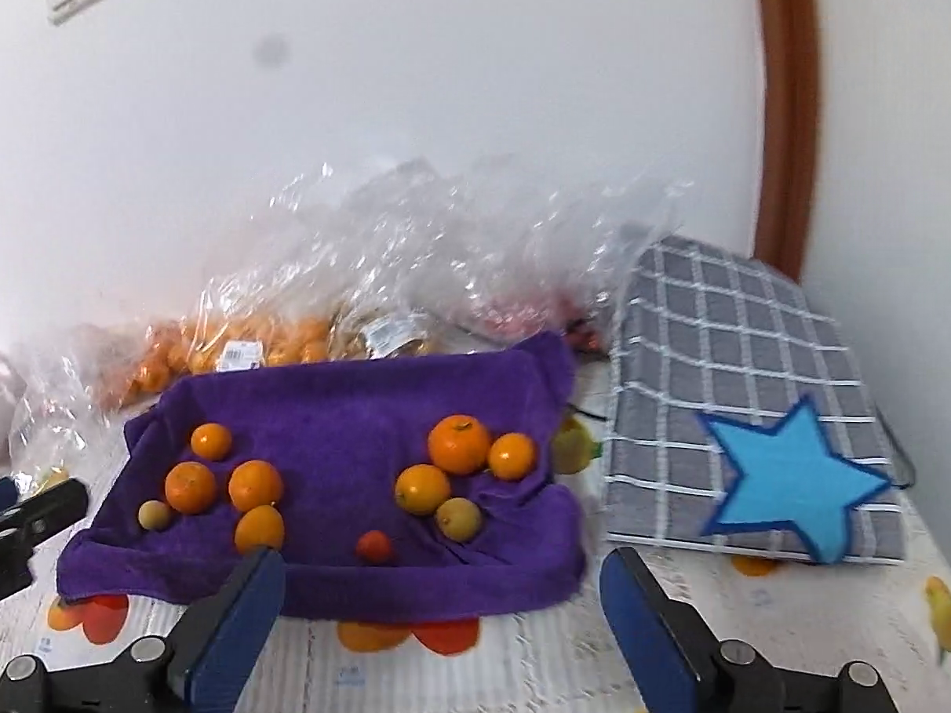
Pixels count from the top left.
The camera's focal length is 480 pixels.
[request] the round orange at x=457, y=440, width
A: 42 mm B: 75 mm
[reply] A
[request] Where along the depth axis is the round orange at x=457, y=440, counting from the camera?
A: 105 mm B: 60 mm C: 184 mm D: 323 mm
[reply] D
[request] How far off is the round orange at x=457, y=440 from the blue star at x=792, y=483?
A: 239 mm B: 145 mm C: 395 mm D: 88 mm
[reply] A
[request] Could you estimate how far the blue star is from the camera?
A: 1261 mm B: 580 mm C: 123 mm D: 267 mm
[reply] D
